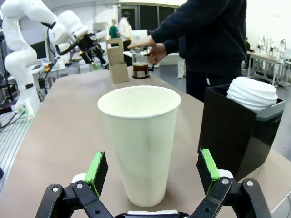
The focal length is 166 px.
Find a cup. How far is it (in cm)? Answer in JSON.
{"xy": [139, 141], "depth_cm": 15.3}
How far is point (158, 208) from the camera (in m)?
0.219
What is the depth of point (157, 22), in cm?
666.9
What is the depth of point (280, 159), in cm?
27.2
